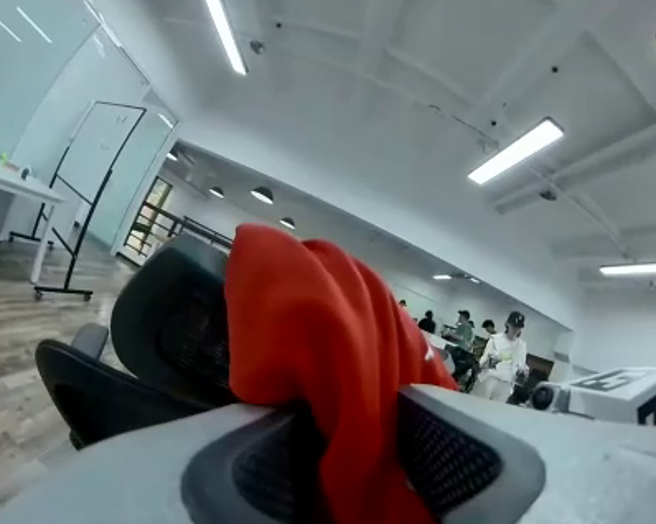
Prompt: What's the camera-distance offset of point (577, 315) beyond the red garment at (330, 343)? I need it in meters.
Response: 3.68

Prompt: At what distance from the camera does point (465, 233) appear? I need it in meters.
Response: 3.93

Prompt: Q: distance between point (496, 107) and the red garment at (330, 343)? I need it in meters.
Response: 3.48

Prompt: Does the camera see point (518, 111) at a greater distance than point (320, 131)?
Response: No

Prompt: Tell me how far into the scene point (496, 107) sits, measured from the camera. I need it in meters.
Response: 2.27

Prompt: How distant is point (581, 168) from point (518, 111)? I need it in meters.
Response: 1.09

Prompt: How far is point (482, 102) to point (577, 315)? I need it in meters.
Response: 4.97

